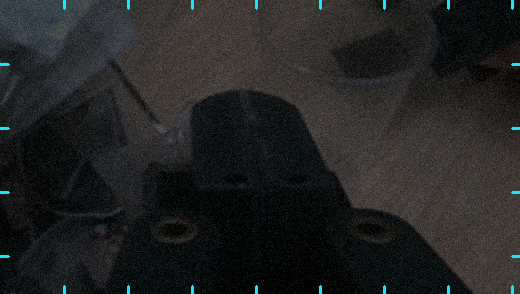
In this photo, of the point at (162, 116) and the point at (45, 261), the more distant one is the point at (162, 116).
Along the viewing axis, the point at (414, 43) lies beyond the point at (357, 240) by 15.9 cm.
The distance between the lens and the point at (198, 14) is 36.6 cm.
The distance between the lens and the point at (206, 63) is 33.6 cm.
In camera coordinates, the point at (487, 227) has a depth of 28.1 cm.
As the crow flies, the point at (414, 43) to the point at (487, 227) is 10.2 cm.
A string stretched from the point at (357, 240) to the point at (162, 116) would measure 24.2 cm.
